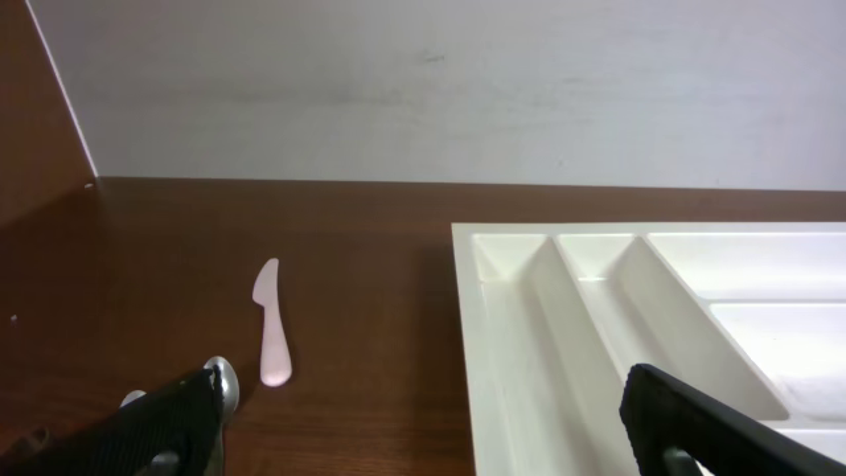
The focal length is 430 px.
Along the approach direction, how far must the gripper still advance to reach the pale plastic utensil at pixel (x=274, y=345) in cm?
Still 18.8 cm.
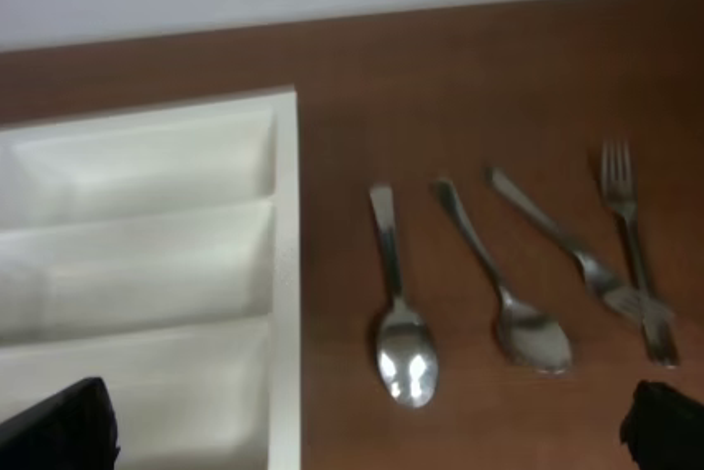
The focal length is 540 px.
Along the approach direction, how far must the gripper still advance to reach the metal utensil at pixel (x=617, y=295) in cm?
Still 25.6 cm.
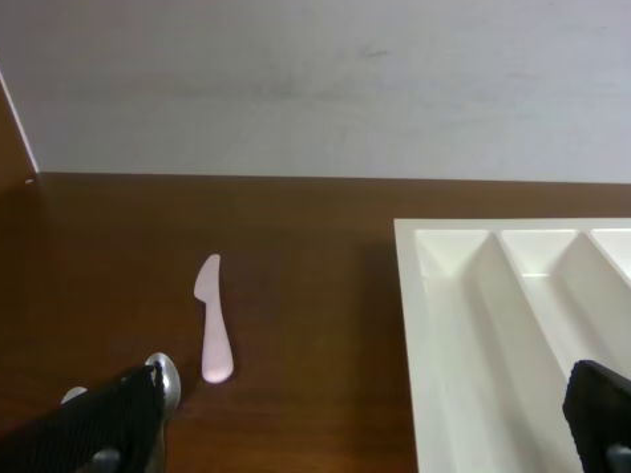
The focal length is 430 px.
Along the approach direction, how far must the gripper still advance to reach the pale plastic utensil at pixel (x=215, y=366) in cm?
Still 16.4 cm.
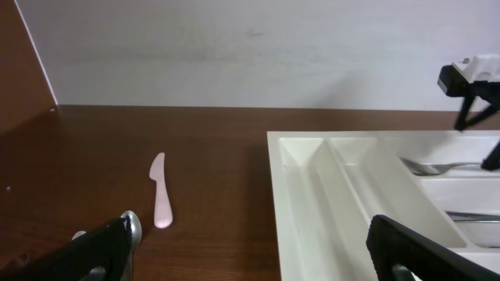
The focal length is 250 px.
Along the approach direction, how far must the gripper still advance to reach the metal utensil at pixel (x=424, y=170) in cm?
Still 26.5 cm.
